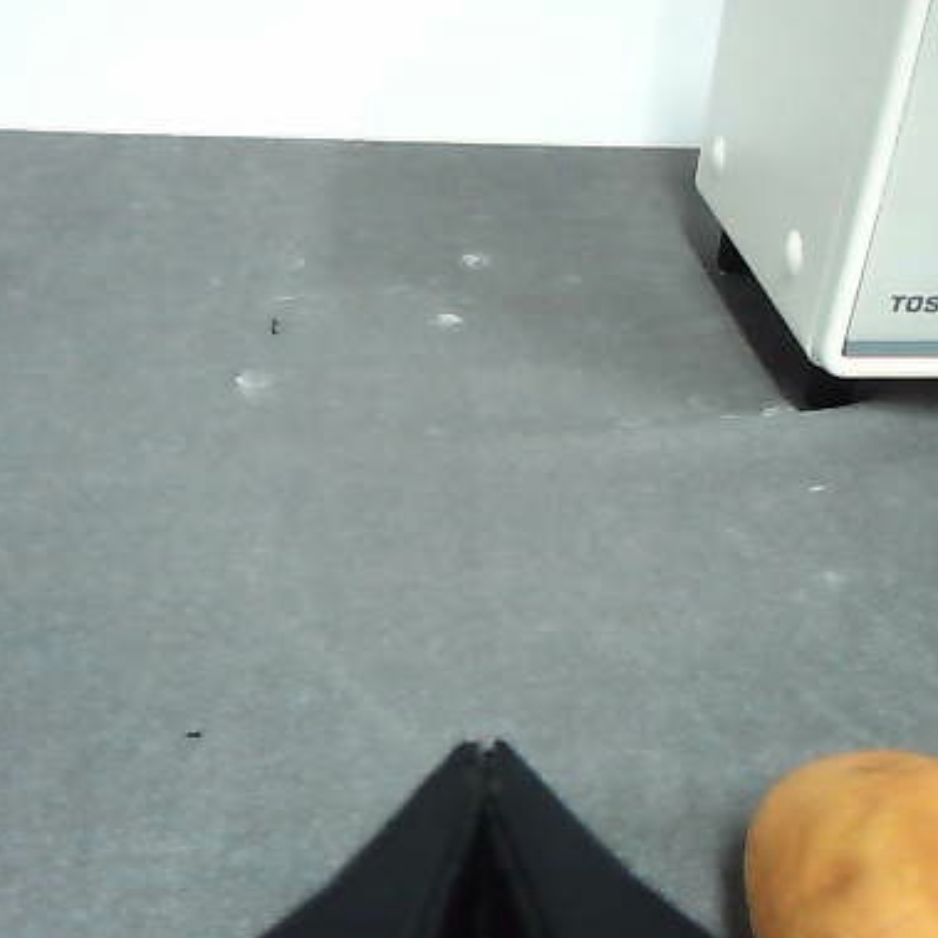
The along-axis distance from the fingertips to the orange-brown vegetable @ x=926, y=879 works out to 5.2cm.
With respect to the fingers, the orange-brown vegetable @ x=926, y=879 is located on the right.
